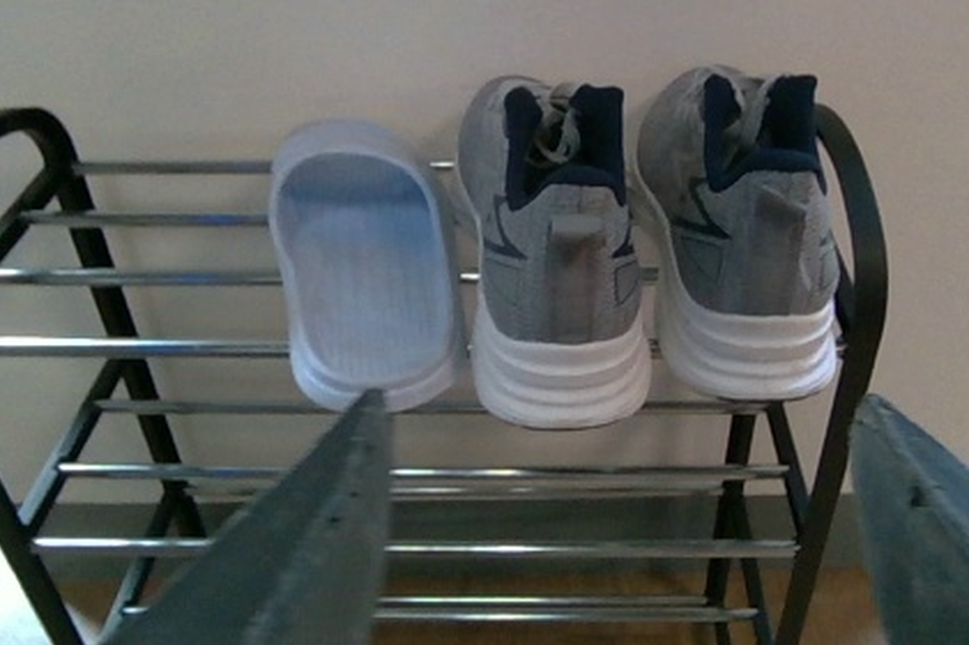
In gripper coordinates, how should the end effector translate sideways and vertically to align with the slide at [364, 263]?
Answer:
Left 10.7 cm / down 19.7 cm
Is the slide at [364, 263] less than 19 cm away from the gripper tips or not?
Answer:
No
